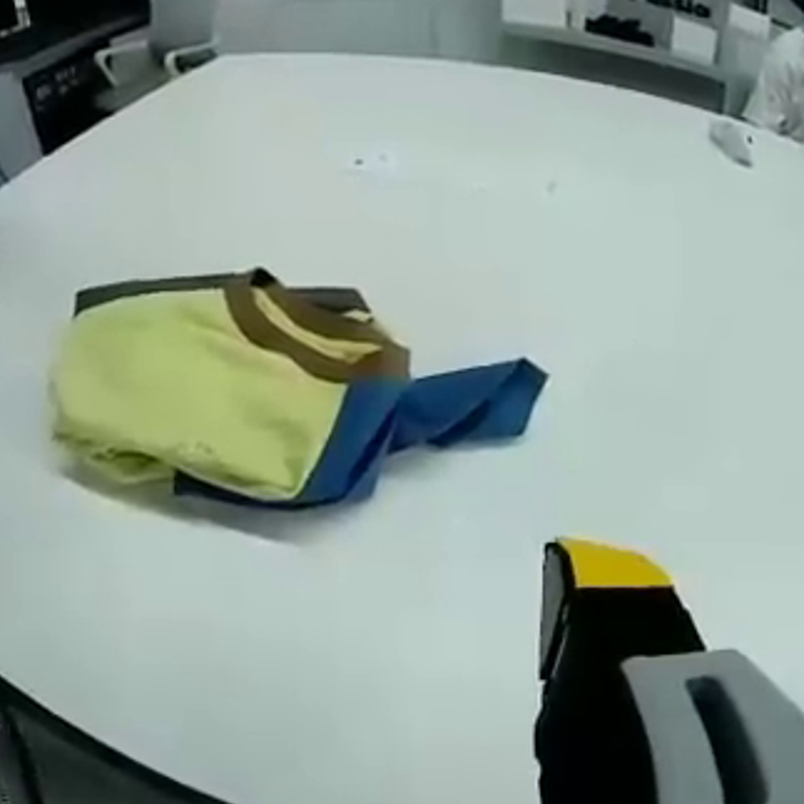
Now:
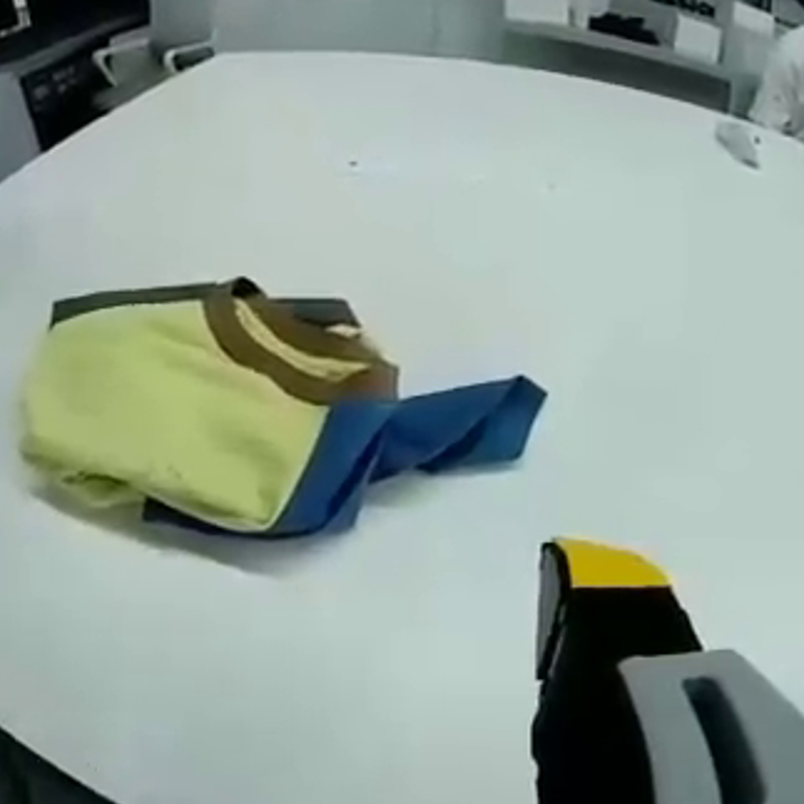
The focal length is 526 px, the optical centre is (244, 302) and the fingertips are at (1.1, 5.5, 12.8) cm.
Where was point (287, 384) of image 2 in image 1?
[306, 364]
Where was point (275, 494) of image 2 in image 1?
[299, 465]
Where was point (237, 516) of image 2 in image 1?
[266, 485]
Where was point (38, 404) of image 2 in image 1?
[69, 385]
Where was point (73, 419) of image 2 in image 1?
[106, 398]
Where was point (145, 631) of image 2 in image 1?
[174, 598]
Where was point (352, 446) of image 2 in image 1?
[369, 423]
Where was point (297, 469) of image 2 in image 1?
[319, 443]
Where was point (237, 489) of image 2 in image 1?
[265, 461]
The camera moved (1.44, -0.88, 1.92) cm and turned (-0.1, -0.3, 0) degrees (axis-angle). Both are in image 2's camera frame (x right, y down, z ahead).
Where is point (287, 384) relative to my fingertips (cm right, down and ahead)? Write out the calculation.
Match in image 1: (306, 364)
Lens distortion: small
With the camera's turn undone = (306, 364) rotated by (0.1, 0.3, 0) degrees = (309, 363)
Shift in x = 309 − 287 = 22 px
Pixels from centre = 309 − 244 = 65 px
Depth = (focal length × move right − pixels from centre × move ahead) / shift = (526 × 1.44 − 65 × 1.92) / 22 = (757.44 − 124.8) / 22 = 632.64 / 22 = 28.8 cm
Right of the camera = (x − centre x) × depth / focal length = (287 − 244) × 28.8 / 526 = 2.4 cm
Down from the camera = (y − centre y) × depth / focal length = (384 − 302) × 28.8 / 526 = 4.5 cm
Offset = (right, down, depth) − fingertips = (2.4, 4.5, 28.8) − (1.1, 5.5, 12.8) = (1.3, -1.0, 16.0) cm
If I closed now, would that point be between the fingertips? no
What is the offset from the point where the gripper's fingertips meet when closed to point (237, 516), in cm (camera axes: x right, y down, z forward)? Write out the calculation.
Match in image 1: (266, 485)
Lens distortion: too large to triangulate
Depth ≈ 23.0 cm
Right of the camera ≈ -0.3 cm
Down from the camera ≈ 10.0 cm
Offset = (right, down, depth) − fingertips = (-0.3, 10.0, 23.0) − (1.1, 5.5, 12.8) = (-1.4, 4.5, 10.2) cm
If I closed now, would that point be between the fingertips? no
